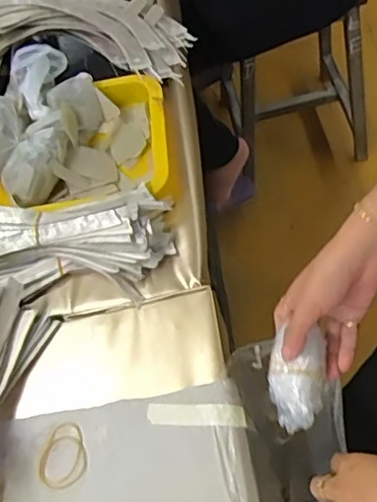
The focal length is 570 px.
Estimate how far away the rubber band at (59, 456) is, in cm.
55.8
